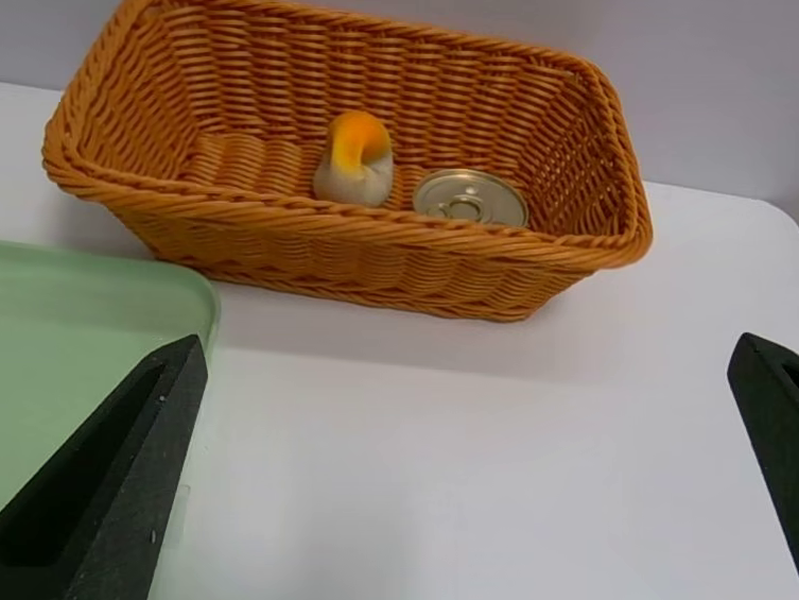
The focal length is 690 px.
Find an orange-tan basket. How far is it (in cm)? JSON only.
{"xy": [209, 91], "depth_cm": 44.3}
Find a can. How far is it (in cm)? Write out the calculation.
Location: (464, 194)
Edges: (417, 188), (525, 202)
Size in the image = sqrt((525 - 417)^2 + (202 - 188)^2) = 109 px
Actual size ≈ 6.4 cm
Depth = focal length * actual size / size in the image = 690 * 6.4 / 109 = 40.5 cm
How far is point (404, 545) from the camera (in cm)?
31.5
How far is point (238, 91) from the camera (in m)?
0.445
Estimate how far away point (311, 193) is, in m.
0.433
